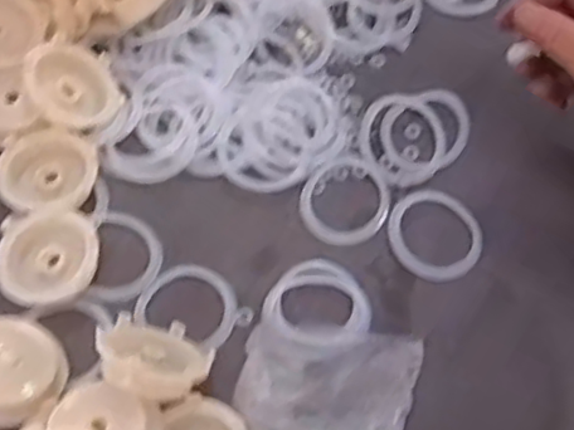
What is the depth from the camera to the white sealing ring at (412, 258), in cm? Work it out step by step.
Opposite edges: (387, 237), (482, 237)
True size parallel to the image plane ≈ 5.4 cm
Size in the image = 482 - 387 = 95 px
Focal length ≈ 770 px
Distance from the camera = focal length · true size / size in the image = 770 · 5.4 / 95 = 43.8 cm
